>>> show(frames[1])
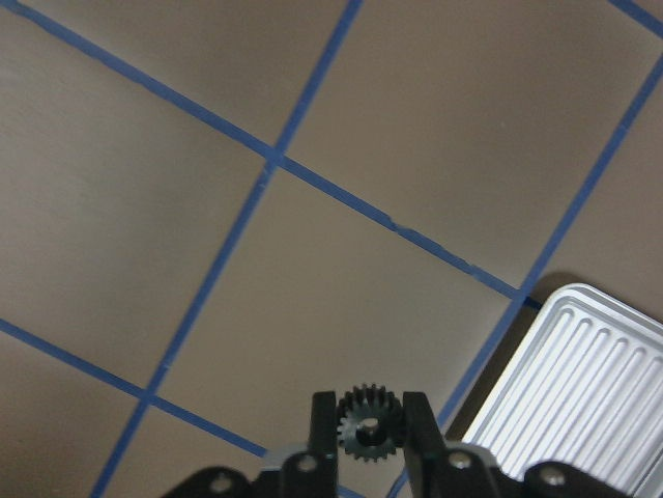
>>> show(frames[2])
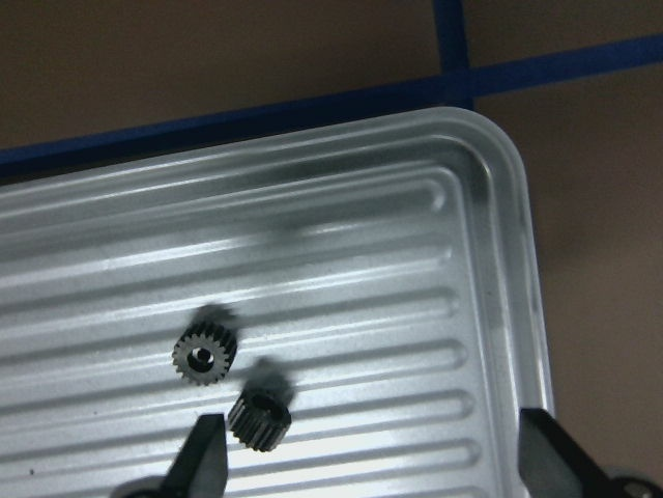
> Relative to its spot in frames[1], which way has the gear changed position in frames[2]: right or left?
left
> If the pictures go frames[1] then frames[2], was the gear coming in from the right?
yes
